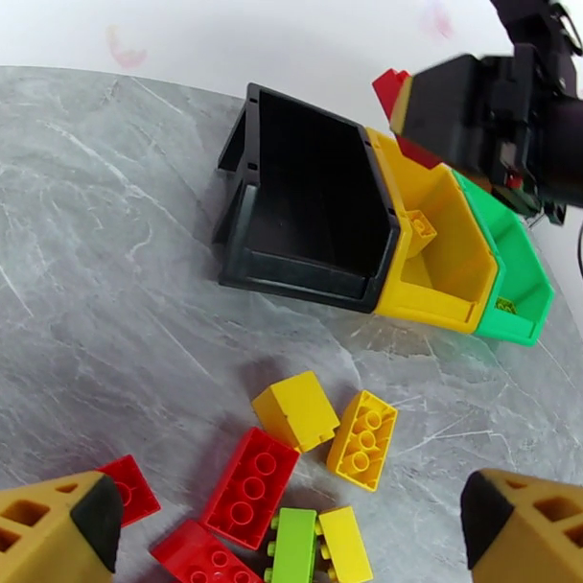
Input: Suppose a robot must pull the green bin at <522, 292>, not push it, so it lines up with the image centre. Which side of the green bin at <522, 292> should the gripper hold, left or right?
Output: left
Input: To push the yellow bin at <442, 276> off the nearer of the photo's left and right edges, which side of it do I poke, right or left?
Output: left
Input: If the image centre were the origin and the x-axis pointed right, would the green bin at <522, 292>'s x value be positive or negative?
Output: positive
